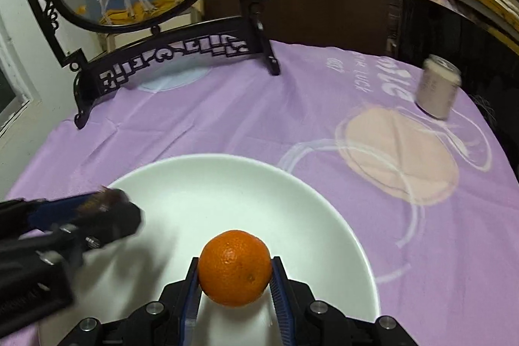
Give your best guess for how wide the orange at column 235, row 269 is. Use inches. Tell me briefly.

Approximately 1.3 inches.

